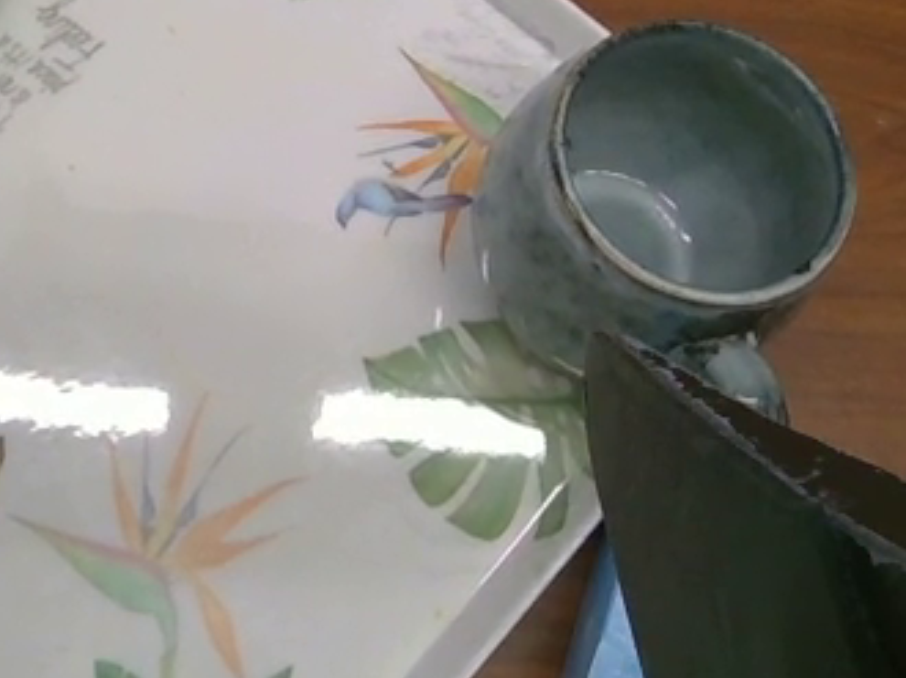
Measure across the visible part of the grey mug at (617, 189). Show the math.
Real size ≈ 9.2 cm
Opposite edges: (489, 152), (837, 254)
Size in pixels = √((837 − 489)² + (254 − 152)²) = 363 px
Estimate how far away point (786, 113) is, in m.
0.291
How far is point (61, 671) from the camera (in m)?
0.296
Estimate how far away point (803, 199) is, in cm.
28.9
